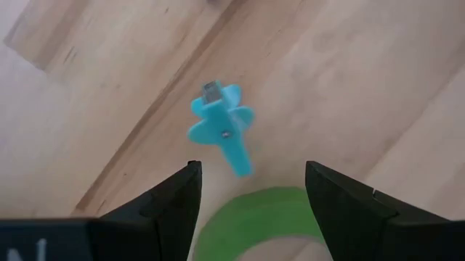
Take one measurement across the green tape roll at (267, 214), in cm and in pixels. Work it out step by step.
Actual span ≈ 2.9 cm
Opposite edges: (247, 194), (257, 243)
Apparent span = sqrt((257 - 247)^2 + (243 - 194)^2) = 50 px
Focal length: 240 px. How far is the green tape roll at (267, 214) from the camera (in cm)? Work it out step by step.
Depth = focal length * actual span / apparent span = 240 * 2.9 / 50 = 13.9 cm
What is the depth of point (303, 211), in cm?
13.3
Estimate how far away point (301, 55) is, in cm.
14.4
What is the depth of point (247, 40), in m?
0.14
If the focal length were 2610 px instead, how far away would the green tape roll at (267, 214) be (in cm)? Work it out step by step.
Depth = focal length * actual span / apparent span = 2610 * 2.9 / 50 = 151.4 cm
